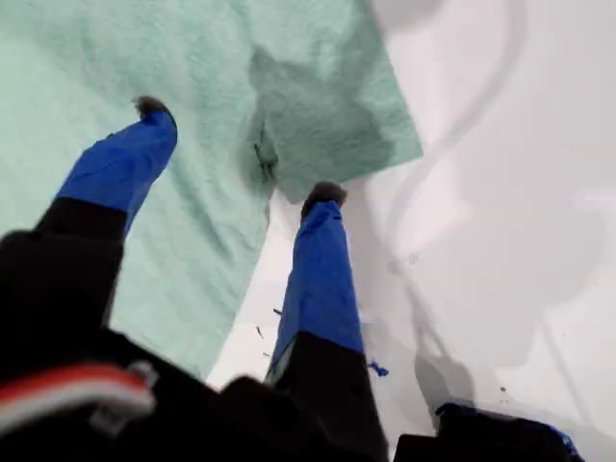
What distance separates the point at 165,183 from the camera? Looks like 30.4 centimetres.
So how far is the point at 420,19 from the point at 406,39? Looks like 1.1 centimetres.
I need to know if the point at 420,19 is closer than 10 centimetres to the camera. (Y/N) N
